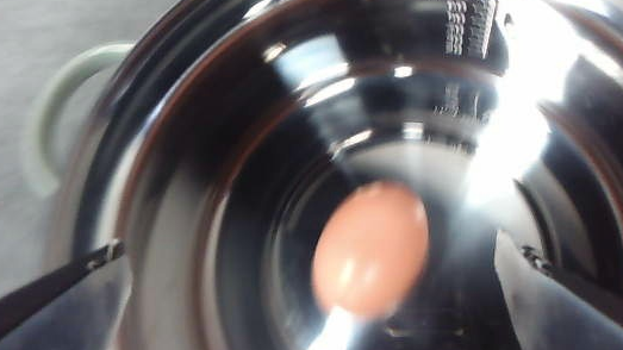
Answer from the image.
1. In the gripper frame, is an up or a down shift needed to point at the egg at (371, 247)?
It's down.
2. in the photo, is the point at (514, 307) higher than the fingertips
No.
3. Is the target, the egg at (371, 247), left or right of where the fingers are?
Right!
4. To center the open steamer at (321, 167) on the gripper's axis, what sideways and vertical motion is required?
It's 0.2 cm right and 3.3 cm down.
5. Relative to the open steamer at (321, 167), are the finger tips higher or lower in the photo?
In the photo, the finger tips appear lower than the open steamer at (321, 167).
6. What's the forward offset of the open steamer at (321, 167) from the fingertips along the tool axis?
13.4 cm forward.
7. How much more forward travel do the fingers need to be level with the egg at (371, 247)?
Still 6.7 cm.
